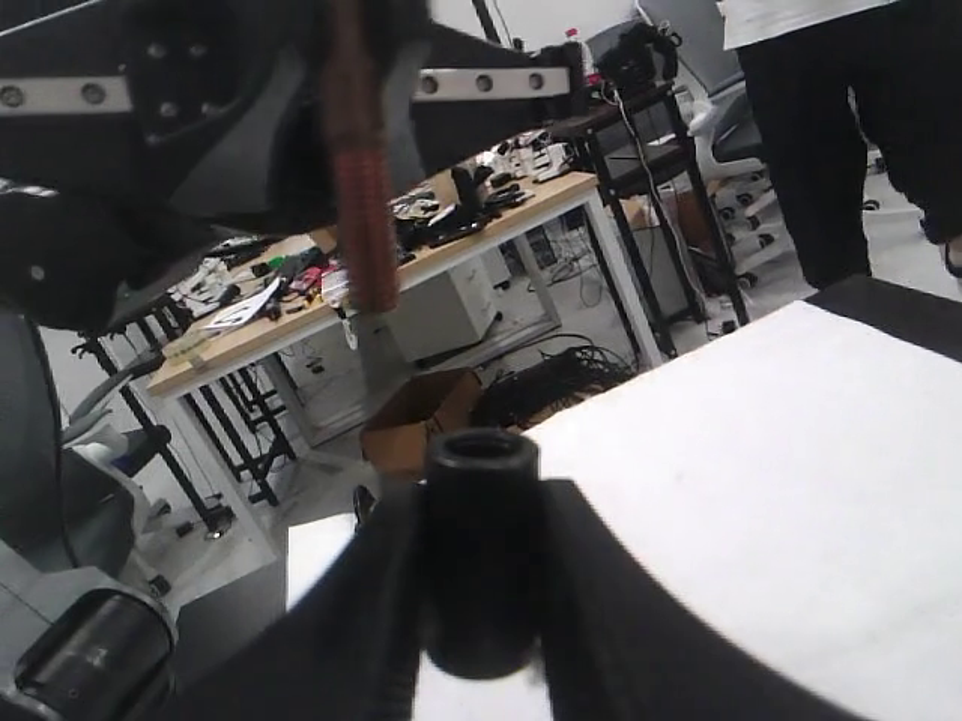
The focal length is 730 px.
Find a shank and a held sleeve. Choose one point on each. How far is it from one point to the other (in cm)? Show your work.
Shank: pixel (361, 181), depth ≈ 12.4 cm
Held sleeve: pixel (481, 570), depth ≈ 10.4 cm
Offset across the image ≈ 6.2 cm
Depth offset = 12.4 - 10.4 = 2.0 cm
Total distance = √(offset across the image² + depth offset²) = √(6.2² + 2.0²) = 6.5 cm
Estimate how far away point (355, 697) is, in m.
0.062
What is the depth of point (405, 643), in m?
0.087
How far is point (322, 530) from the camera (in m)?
0.776
